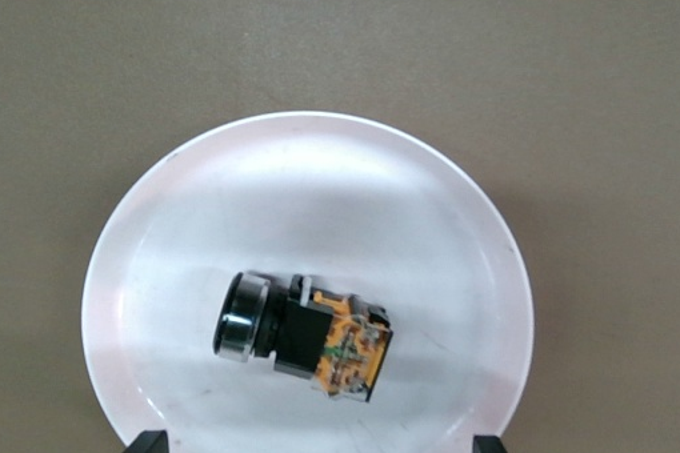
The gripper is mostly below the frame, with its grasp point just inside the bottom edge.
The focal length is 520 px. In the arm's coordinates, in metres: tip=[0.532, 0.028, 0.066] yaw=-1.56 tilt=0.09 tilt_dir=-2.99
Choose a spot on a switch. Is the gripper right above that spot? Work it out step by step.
Switch: at (302, 336)
Where the gripper would land: (329, 385)
Gap right in the picture: about -0.010 m
Gap up in the picture: about 0.021 m
Picture right, in the arm's axes = (cos(yaw), sin(yaw)) = (cos(-1.56), sin(-1.56)) = (0.011, -1.000)
Picture up, in the arm's axes = (-sin(yaw), cos(yaw)) = (1.000, 0.011)
Move = gap right * picture right + gap up * picture up = -0.010 * (0.011, -1.000) + 0.021 * (1.000, 0.011) = (0.021, 0.010) m
New position = tip + move = (0.532, 0.028) + (0.021, 0.010) = (0.553, 0.038) m
Length of the move = sqrt(0.021^2 + 0.010^2) = 0.023 m
Lined up (within 0.02 m)? 0.023 >= 0.02, so no
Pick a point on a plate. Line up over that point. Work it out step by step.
Plate: at (130, 272)
Where the gripper would land: (329, 385)
Gap right in the picture: about -0.084 m
Gap up in the picture: about 0.043 m
Picture right, in the arm's axes = (cos(yaw), sin(yaw)) = (cos(-1.56), sin(-1.56)) = (0.011, -1.000)
Picture up, in the arm's axes = (-sin(yaw), cos(yaw)) = (1.000, 0.011)
Move = gap right * picture right + gap up * picture up = -0.084 * (0.011, -1.000) + 0.043 * (1.000, 0.011) = (0.042, 0.084) m
New position = tip + move = (0.532, 0.028) + (0.042, 0.084) = (0.574, 0.112) m
Length of the move = sqrt(0.042^2 + 0.084^2) = 0.094 m
Lined up before moving (within 0.02 m)? 0.094 >= 0.02, so no
